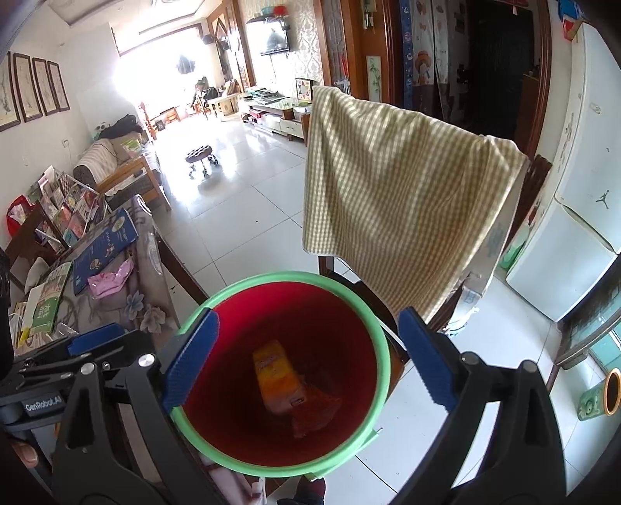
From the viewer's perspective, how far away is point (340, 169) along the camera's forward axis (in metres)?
0.43

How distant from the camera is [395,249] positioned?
0.40m

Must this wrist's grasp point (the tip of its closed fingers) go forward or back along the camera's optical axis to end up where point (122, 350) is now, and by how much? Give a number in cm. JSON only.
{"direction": "back", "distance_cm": 3.1}

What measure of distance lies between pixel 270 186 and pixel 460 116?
8.837 feet

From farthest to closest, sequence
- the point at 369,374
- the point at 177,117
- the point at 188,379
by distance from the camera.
the point at 177,117 > the point at 369,374 > the point at 188,379

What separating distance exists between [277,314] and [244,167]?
2233 mm

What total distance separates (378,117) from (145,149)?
10.812 feet

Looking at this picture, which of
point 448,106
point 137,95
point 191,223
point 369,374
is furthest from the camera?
point 137,95

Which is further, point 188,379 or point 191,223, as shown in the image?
point 191,223

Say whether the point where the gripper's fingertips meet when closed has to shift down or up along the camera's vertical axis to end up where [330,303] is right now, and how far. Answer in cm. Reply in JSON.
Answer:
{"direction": "down", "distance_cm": 3.8}

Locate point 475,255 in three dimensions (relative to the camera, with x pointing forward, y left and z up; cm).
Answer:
(26.9, -22.8, -1.7)

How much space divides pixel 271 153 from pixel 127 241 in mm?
2186

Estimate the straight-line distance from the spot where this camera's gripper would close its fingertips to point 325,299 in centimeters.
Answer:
16.4

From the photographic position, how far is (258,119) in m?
2.95

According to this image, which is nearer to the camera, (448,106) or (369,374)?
(369,374)

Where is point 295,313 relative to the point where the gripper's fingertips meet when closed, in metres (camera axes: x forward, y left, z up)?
(0.203, 0.019, -0.063)

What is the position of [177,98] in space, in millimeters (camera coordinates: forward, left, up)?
(3804, 2768, 3076)

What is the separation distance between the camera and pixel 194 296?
39.65 inches

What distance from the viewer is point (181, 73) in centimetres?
345.1

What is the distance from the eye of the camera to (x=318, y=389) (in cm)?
31.7

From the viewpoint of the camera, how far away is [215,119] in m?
4.16

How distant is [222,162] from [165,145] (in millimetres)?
2151

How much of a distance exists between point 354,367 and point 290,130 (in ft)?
8.65

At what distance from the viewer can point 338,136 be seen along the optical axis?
1.340ft

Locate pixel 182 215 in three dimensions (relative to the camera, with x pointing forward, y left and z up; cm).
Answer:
(186.1, 109.8, 24.1)

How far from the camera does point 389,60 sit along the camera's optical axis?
139.0cm

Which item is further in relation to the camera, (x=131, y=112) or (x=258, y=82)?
(x=258, y=82)
